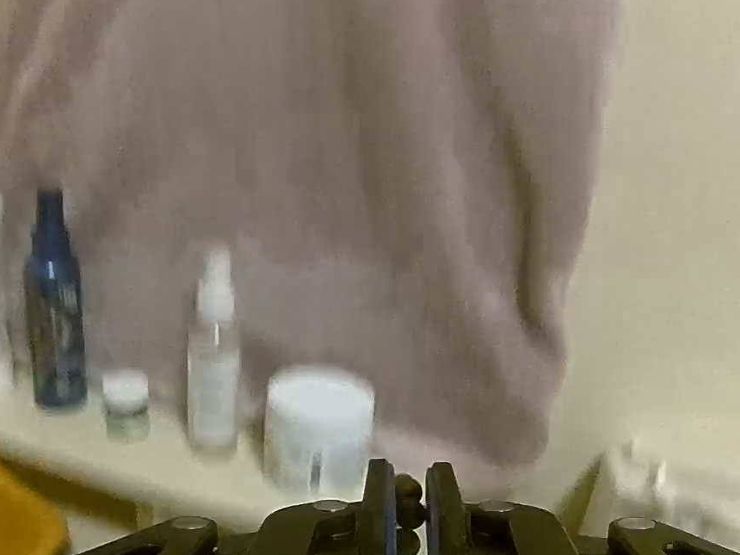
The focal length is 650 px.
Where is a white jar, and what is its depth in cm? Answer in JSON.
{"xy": [321, 410], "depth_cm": 35.4}
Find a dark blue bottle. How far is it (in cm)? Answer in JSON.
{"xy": [53, 269], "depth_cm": 37.2}
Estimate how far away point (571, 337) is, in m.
0.42
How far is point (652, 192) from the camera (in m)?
0.39
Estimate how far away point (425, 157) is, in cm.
34.7
